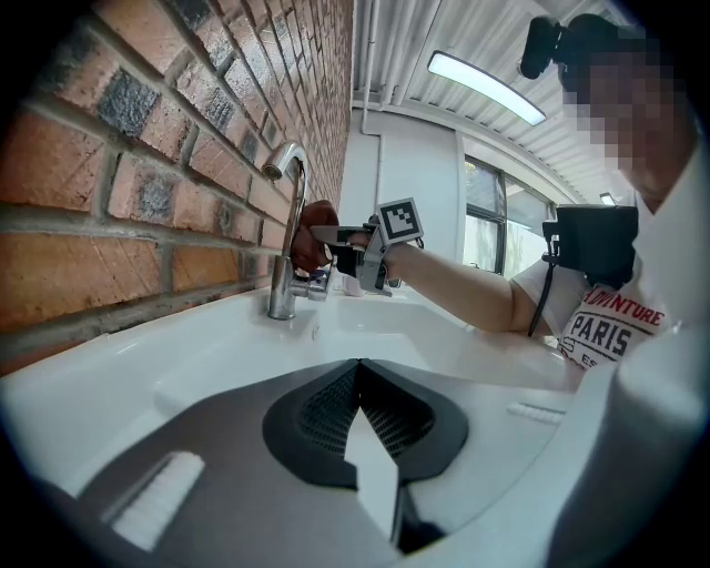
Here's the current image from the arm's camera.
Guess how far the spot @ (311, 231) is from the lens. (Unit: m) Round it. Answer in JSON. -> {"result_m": 0.27}
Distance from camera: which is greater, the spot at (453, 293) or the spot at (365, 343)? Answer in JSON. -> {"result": "spot at (365, 343)"}
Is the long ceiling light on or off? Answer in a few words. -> It is on
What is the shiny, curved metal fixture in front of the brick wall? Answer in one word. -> Faucet
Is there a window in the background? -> Yes, there is a window in the far wall.
